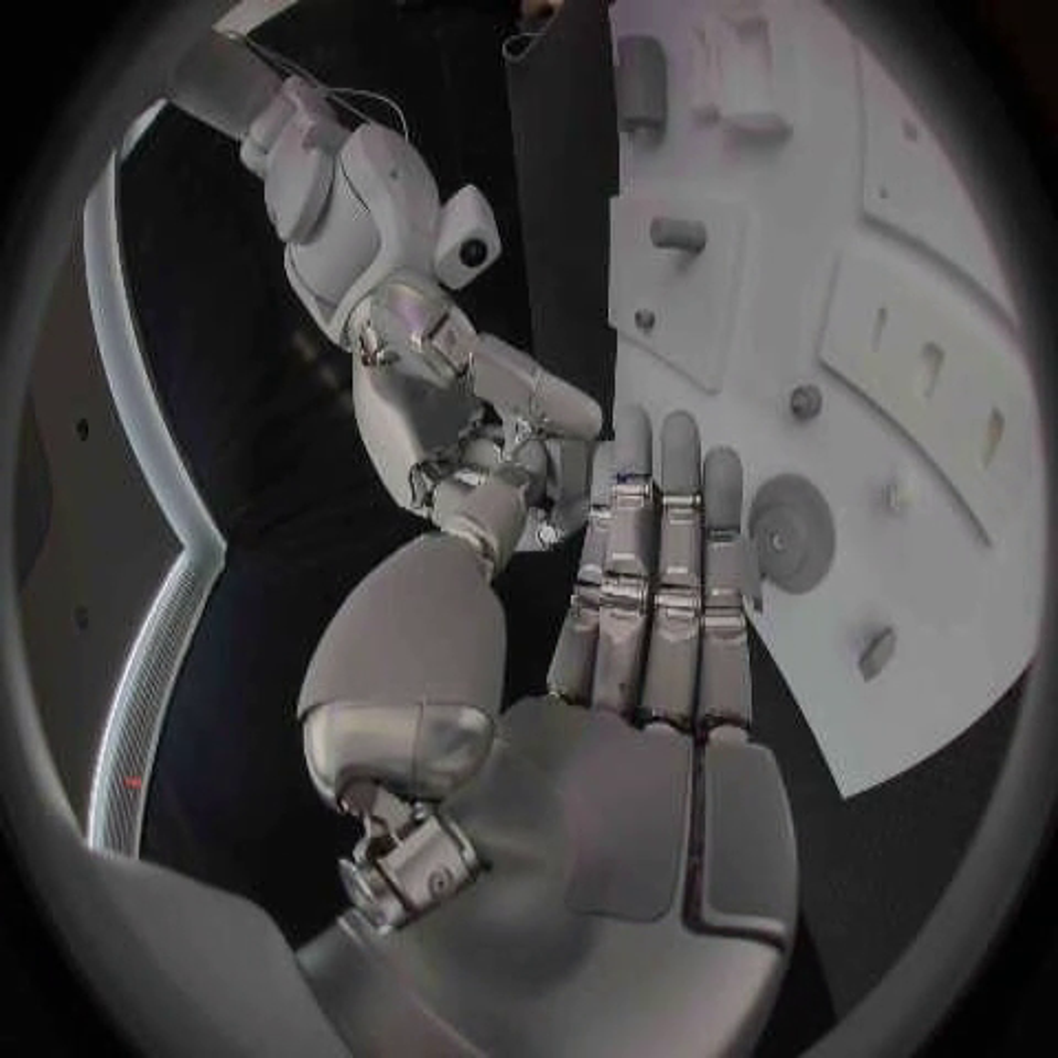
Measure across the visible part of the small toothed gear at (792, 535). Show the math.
Real span ≈ 5.9 cm
Edge pixels: (792, 474), (792, 594)
Span in pixels = 594 - 474 = 120 px
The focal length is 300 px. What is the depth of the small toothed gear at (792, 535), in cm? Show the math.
Depth = focal length * real span / span in pixels = 300 * 5.9 / 120 = 14.8 cm
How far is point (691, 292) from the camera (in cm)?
16.6
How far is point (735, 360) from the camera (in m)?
0.160
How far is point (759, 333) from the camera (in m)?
0.135
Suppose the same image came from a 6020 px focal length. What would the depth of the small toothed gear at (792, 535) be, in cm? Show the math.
Depth = focal length * real span / span in pixels = 6020 * 5.9 / 120 = 296.0 cm
